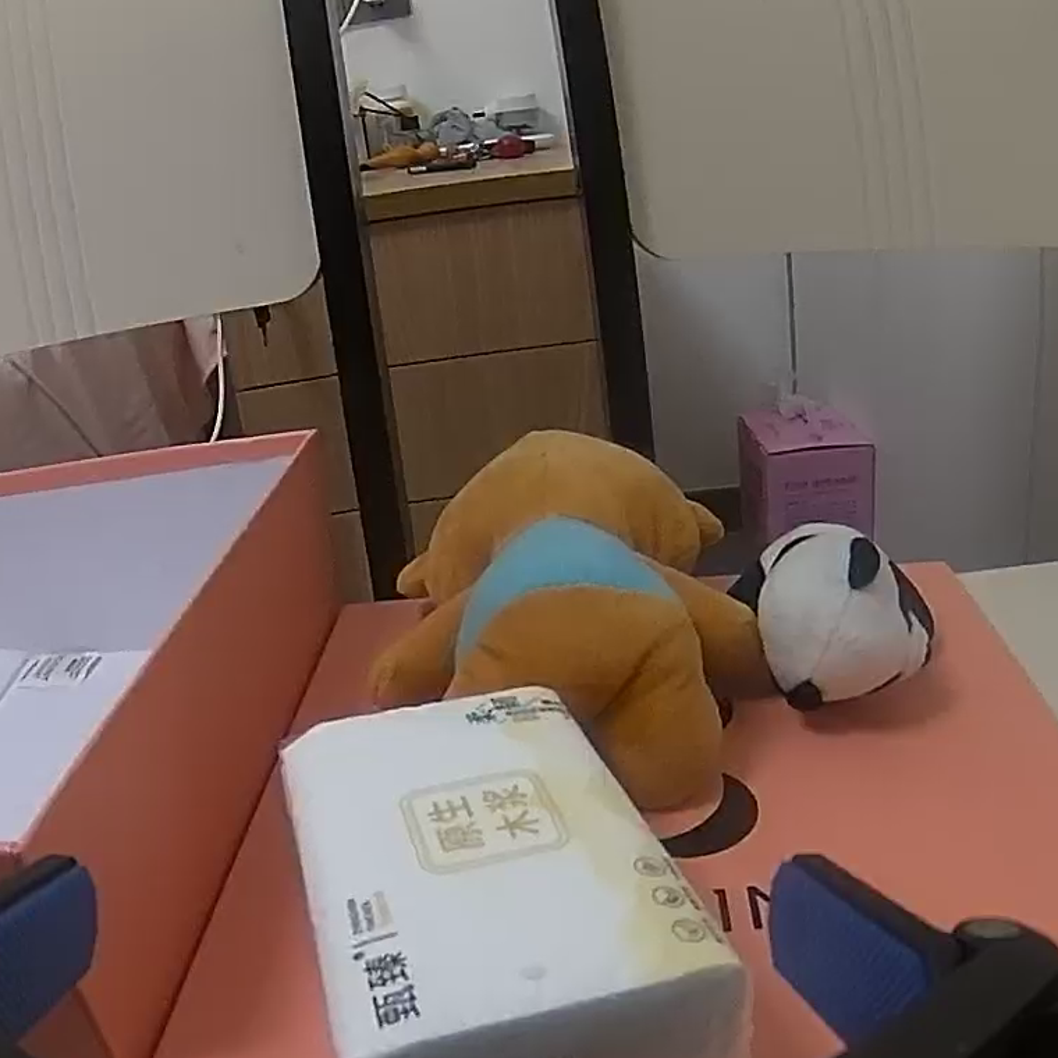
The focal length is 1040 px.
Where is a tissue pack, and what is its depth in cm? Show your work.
Pixel: (508, 904)
Endpoints: (320, 964), (695, 891)
Apparent span = sqrt((695 - 320)^2 + (964 - 891)^2) = 382 px
Real span ≈ 8.3 cm
Distance from the camera = focal length * real span / apparent span = 1040 * 8.3 / 382 = 22.6 cm
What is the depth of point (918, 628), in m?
0.34
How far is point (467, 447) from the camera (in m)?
1.02
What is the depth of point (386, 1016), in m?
0.19
